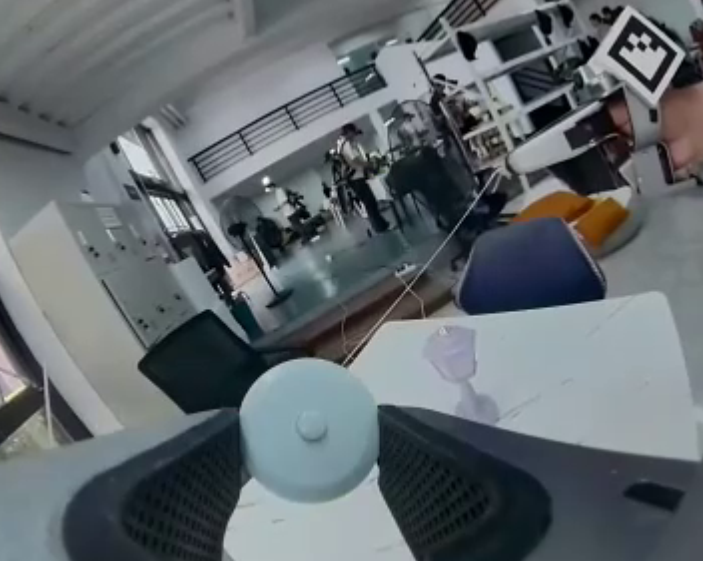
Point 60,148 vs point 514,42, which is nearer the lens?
point 60,148
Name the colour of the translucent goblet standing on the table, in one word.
Purple
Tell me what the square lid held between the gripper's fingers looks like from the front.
The object between the fingers is round rather than square, with a small raised knob in its centre.
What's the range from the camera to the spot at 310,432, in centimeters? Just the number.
9
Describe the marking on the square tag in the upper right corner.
It has a black-and-white blocky pattern with a thick black border.
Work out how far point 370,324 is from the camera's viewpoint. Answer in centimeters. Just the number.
253
